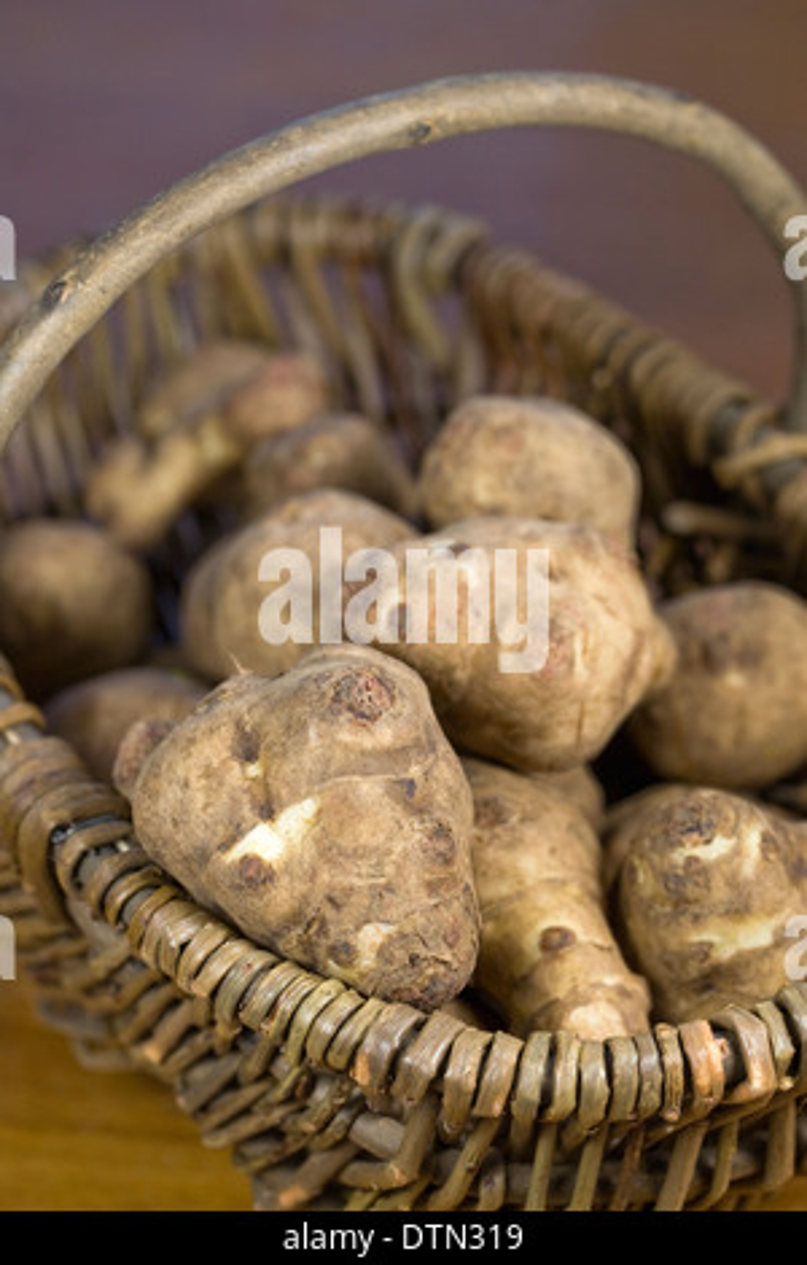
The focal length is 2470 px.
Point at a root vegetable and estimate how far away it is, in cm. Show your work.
Location: (321, 822)
Edge pixels: (195, 711), (474, 956)
Size in pixels = sqrt((474 - 195)**2 + (956 - 711)**2) = 371 px
Physical size ~ 6.3 cm
Distance from the camera = focal length * physical size / size in pixels = 2470 * 6.3 / 371 = 41.9 cm
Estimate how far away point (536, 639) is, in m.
0.459
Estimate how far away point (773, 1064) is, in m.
0.400
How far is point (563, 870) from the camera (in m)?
0.459
